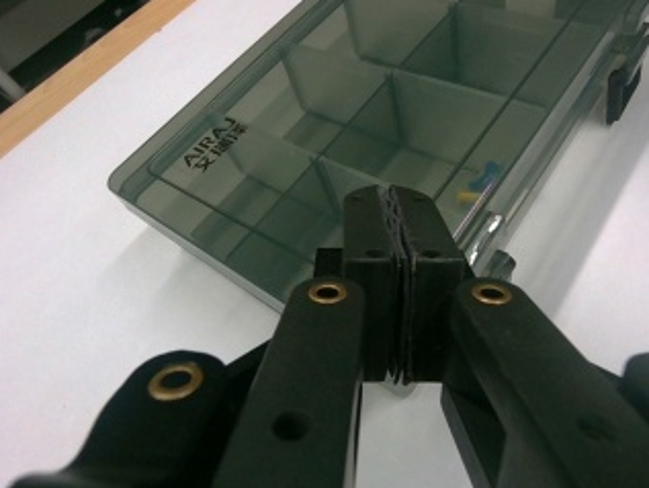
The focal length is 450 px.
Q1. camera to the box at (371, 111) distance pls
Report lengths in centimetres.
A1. 17.3 centimetres

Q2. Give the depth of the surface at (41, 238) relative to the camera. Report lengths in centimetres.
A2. 24.3 centimetres

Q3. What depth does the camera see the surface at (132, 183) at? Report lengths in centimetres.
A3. 17.8 centimetres

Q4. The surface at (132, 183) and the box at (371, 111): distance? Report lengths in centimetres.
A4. 9.7 centimetres

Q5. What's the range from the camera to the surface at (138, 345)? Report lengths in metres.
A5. 0.188 metres

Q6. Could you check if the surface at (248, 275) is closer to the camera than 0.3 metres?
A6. yep

